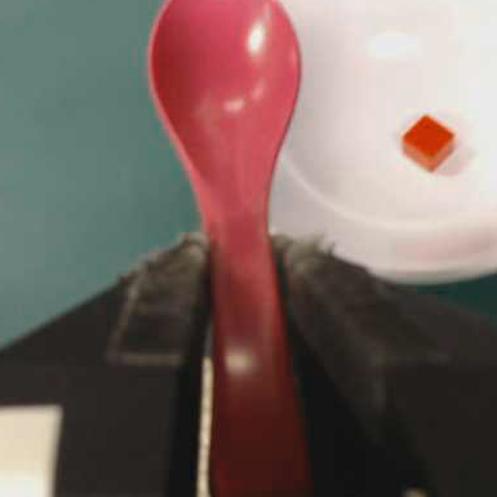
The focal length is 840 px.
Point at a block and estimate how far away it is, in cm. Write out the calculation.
Pixel: (429, 141)
Edge pixels: (412, 126), (444, 158)
Size in the image = sqrt((444 - 412)^2 + (158 - 126)^2) = 45 px
Actual size ≈ 1.8 cm
Depth = focal length * actual size / size in the image = 840 * 1.8 / 45 = 33.6 cm
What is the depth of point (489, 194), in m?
0.321
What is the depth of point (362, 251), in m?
0.293
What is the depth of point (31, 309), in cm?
35.3
